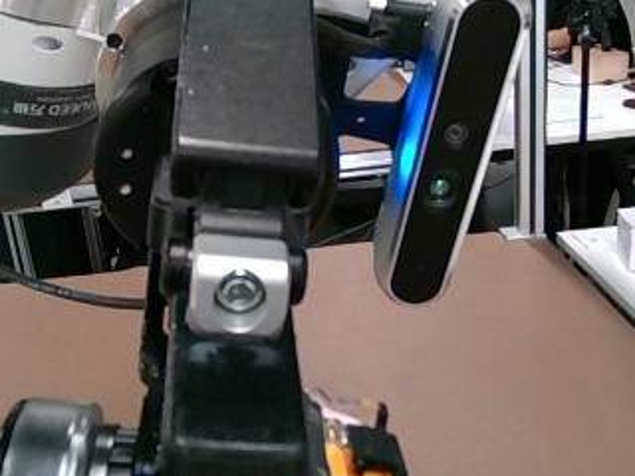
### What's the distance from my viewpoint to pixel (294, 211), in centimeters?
About 13.3 cm.

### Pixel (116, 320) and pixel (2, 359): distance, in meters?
I get 0.175 m.

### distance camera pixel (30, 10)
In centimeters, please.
Close to 23.9 cm.

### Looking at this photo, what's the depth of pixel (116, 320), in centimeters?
Its depth is about 116.0 cm.

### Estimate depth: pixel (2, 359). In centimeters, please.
I'd estimate 106.8 cm.

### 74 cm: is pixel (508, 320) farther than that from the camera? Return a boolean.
True

